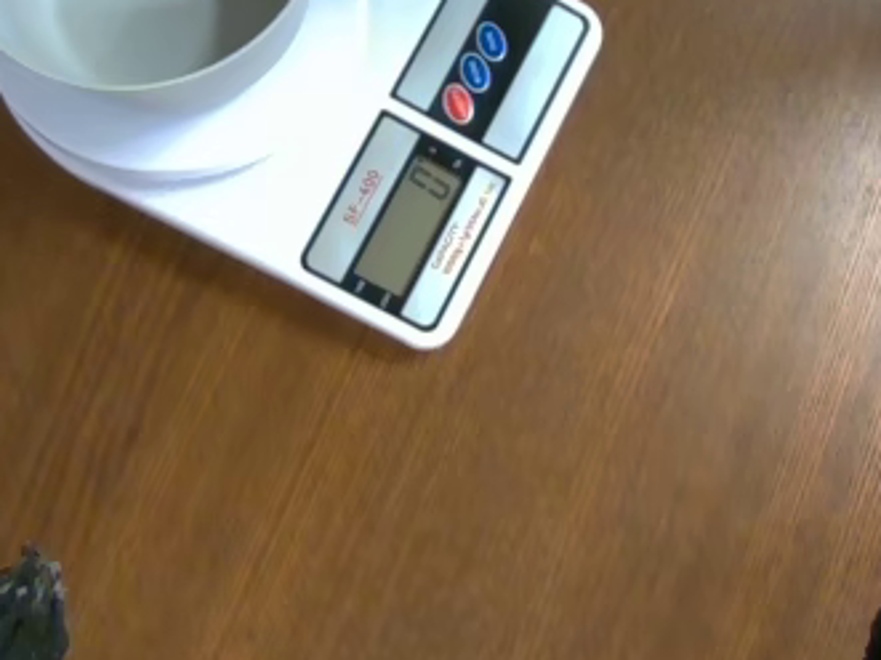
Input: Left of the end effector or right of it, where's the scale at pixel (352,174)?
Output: Left.
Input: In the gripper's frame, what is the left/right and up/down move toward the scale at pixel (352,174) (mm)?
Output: Left 47 mm / down 22 mm.
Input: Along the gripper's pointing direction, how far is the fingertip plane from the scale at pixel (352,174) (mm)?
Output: About 242 mm.
